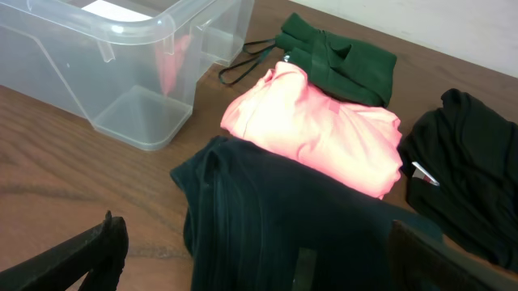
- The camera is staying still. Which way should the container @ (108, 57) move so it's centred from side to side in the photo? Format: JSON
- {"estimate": "right"}
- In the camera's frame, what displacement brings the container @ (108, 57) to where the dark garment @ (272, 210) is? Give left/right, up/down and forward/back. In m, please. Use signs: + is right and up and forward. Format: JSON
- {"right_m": 0.11, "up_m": -0.10, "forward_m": 0.01}
